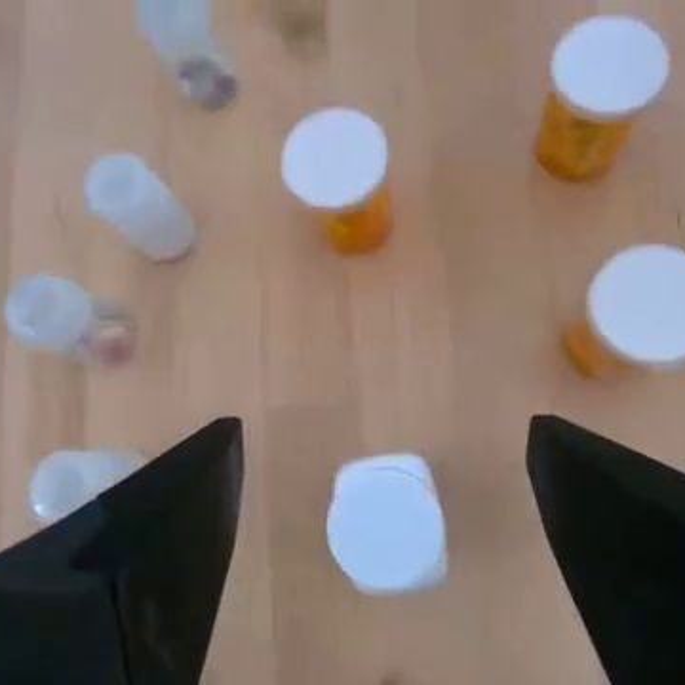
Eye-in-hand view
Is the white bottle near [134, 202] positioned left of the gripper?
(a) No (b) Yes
(b) Yes
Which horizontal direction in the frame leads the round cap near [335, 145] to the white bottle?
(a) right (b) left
(b) left
